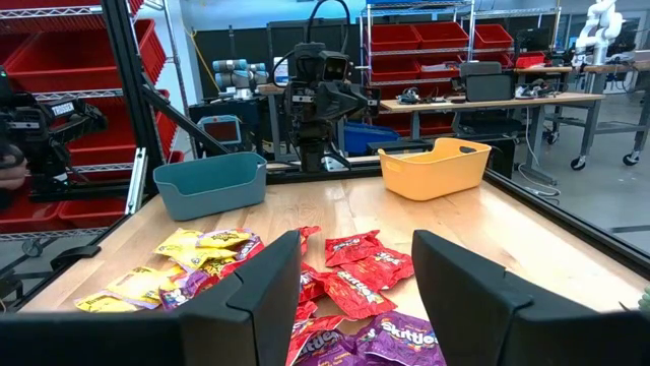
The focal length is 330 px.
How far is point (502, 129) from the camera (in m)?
2.636
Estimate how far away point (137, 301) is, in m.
0.360
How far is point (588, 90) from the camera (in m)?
2.886
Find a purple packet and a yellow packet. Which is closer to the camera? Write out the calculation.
Purple packet: at (398, 340), depth: about 28.6 cm
Yellow packet: at (224, 238), depth: about 47.5 cm
Depths: 28.6 < 47.5
Answer: purple packet
